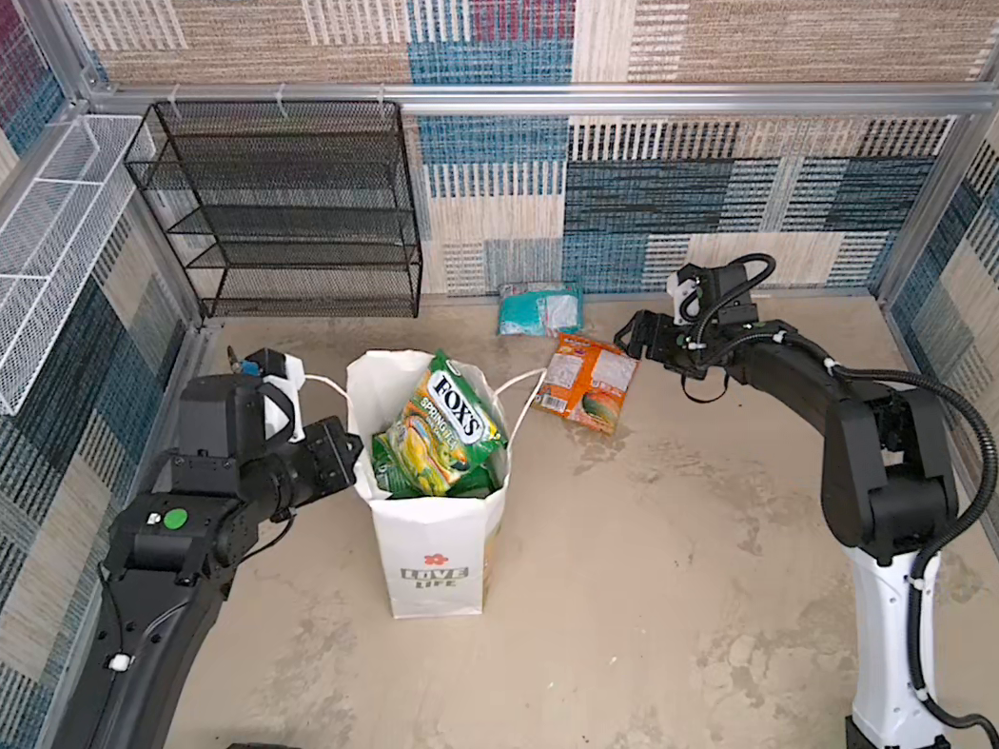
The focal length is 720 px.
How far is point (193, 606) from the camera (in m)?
0.467
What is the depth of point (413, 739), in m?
0.801
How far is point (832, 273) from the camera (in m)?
1.267
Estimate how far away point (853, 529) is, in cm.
61.9
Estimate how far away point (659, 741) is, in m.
0.803
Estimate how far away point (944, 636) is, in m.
0.885
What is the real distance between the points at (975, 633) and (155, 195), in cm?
127.4
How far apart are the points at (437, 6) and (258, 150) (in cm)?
34.7
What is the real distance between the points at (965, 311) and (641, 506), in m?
0.574
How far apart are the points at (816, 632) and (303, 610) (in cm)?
63.0
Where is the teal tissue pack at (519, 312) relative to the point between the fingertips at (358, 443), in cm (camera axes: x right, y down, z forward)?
17.2, -17.0, 43.6
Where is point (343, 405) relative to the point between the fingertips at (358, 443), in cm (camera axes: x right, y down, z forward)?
-1.8, -3.8, 1.3
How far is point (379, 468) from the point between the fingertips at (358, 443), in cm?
11.1
